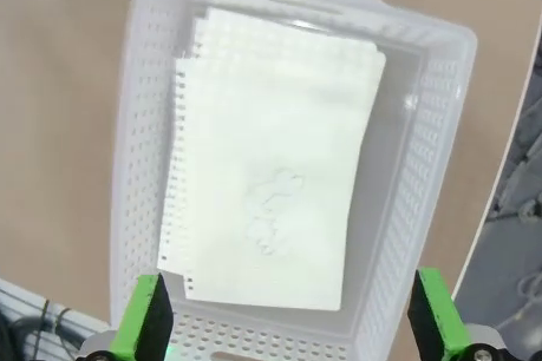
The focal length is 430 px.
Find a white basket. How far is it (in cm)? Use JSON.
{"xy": [325, 356], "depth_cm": 35.6}
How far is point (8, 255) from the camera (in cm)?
36.7
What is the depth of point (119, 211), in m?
0.270
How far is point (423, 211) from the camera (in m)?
0.273
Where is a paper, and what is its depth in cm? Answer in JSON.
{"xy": [275, 97], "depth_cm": 32.2}
